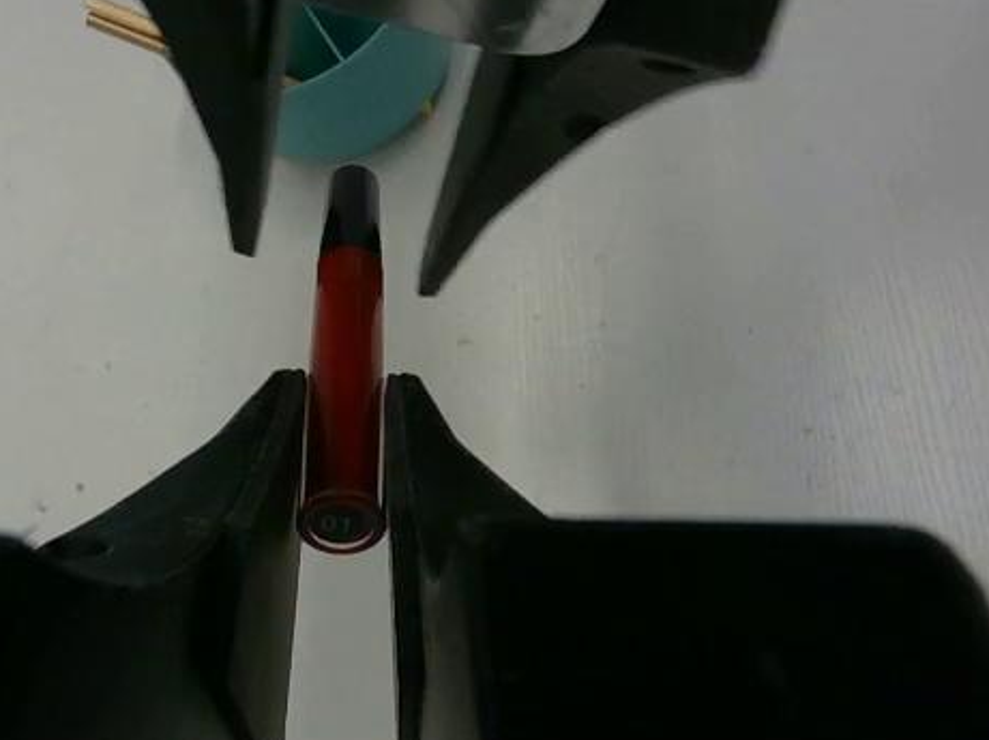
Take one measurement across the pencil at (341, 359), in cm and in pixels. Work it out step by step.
Physical size ≈ 1.2 cm
Endpoints: (312, 359), (382, 359)
Size in the image = 382 - 312 = 70 px
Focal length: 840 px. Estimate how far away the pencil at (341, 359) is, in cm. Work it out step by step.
Distance = focal length * physical size / size in the image = 840 * 1.2 / 70 = 14.4 cm
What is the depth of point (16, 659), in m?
0.038
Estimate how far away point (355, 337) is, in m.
0.146
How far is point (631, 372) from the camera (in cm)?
39.3
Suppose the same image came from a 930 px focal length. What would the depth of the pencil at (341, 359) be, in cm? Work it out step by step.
Distance = focal length * physical size / size in the image = 930 * 1.2 / 70 = 15.9 cm
